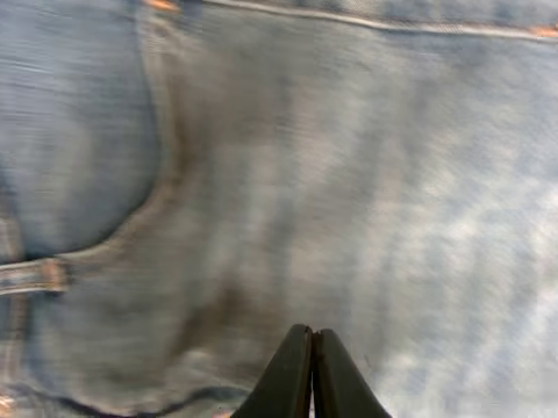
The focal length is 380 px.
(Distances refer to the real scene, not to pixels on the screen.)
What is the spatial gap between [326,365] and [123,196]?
149 millimetres

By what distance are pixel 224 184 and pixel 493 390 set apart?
177 mm

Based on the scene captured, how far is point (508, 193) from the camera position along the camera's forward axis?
0.562 feet

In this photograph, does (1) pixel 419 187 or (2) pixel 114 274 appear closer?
(1) pixel 419 187

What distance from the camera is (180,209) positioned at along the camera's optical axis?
187 millimetres

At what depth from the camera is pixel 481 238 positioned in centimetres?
17.6

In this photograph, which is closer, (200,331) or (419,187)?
(419,187)

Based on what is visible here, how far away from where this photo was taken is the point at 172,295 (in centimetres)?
19.5

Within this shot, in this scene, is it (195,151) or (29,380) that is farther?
(29,380)

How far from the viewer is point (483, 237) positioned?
0.18 metres

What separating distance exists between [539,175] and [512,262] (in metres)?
0.04

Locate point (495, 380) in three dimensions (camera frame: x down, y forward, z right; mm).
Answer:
(91, 188, 115)

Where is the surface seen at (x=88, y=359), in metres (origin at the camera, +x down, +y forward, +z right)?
(0.079, 0.205, -0.098)

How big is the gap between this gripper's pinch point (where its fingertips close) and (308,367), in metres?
0.02

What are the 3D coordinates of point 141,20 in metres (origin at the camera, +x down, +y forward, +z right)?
(-0.084, 0.173, -0.061)

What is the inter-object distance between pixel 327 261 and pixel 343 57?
9.6cm

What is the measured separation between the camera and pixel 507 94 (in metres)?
0.16

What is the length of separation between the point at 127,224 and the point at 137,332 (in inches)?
2.24

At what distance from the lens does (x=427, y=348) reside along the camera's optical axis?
0.19 m

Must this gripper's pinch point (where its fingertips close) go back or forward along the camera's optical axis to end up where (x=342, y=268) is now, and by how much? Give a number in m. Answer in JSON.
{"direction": "forward", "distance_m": 0.090}

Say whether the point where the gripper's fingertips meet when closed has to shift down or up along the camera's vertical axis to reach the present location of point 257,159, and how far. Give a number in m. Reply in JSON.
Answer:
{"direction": "up", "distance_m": 0.057}

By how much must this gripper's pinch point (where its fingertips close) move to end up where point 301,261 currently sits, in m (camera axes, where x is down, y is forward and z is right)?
(-0.008, 0.092, 0.003)

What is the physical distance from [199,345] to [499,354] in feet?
0.51

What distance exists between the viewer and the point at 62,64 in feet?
0.59

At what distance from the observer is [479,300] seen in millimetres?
182
